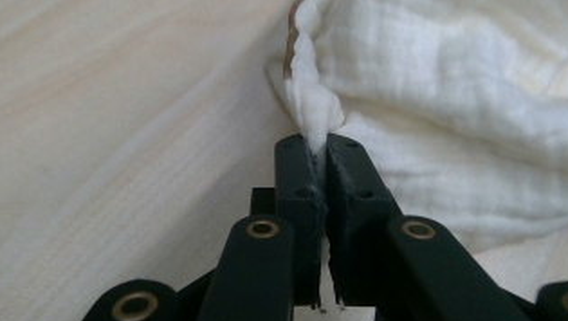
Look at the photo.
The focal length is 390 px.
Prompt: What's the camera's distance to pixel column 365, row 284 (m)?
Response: That's 0.080 meters.

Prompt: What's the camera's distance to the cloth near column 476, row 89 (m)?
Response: That's 0.103 meters.

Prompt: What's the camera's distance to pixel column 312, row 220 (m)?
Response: That's 0.078 meters.

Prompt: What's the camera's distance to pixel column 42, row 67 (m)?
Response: That's 0.131 meters.

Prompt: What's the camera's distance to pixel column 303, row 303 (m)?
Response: That's 0.079 meters.

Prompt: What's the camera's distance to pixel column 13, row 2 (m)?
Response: That's 0.139 meters.

